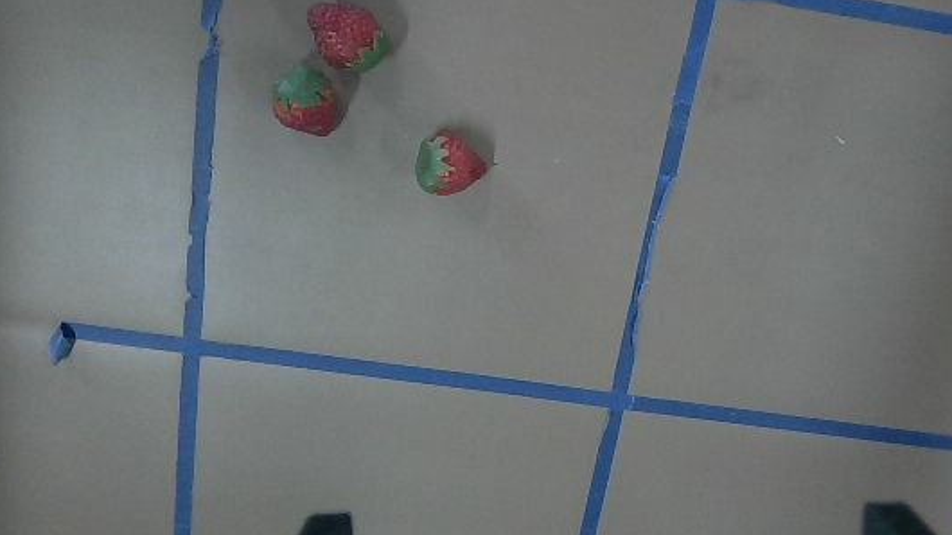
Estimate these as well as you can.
fingertips to the strawberry at (351,40):
29 cm
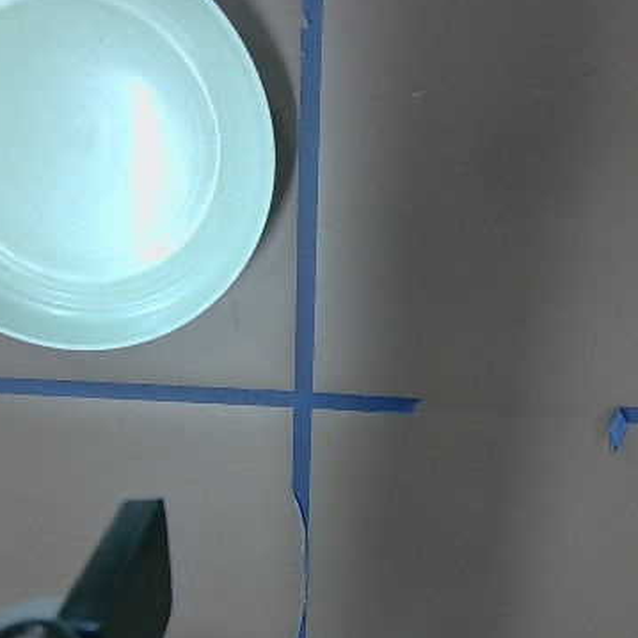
fingertips to the plate at (59,114):
31 cm
